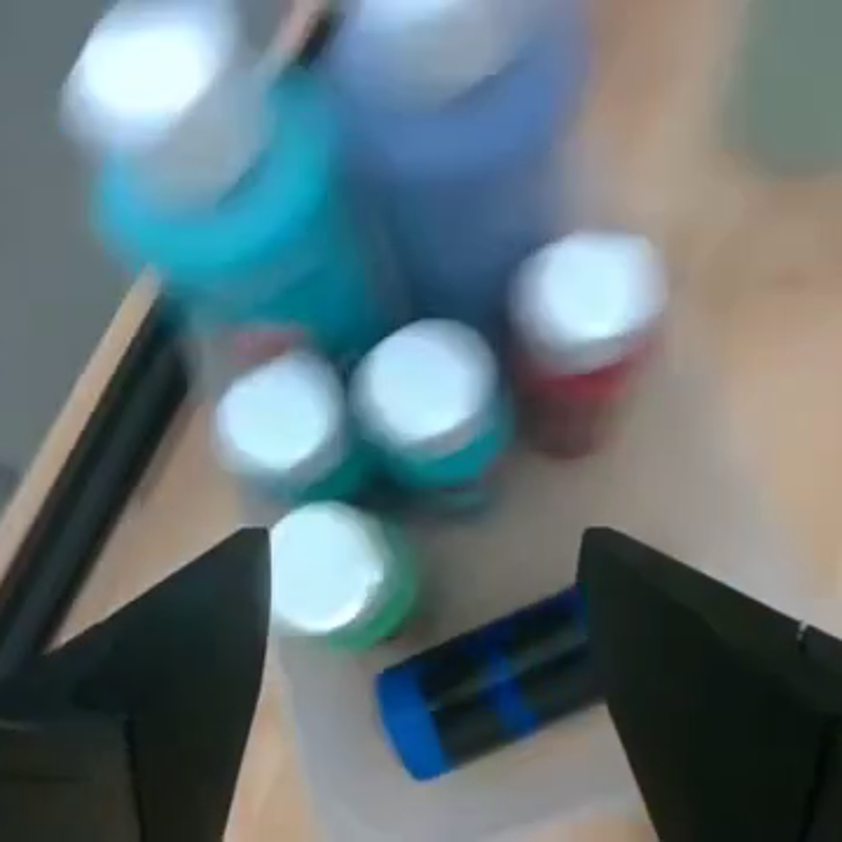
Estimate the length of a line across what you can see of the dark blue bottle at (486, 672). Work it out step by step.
Physical size ≈ 3.2 cm
Edge pixels: (468, 631), (516, 740)
Apparent size = √((516 - 468)² + (740 - 631)²) = 119 px
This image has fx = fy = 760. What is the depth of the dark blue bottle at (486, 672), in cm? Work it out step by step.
Depth = focal length × physical size / apparent size = 760 × 3.2 / 119 = 20.4 cm
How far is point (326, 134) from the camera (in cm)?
15.1
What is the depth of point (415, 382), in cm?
16.7
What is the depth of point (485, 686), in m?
0.209
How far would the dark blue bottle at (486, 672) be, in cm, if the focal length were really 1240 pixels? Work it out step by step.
Depth = focal length × physical size / apparent size = 1240 × 3.2 / 119 = 33.3 cm
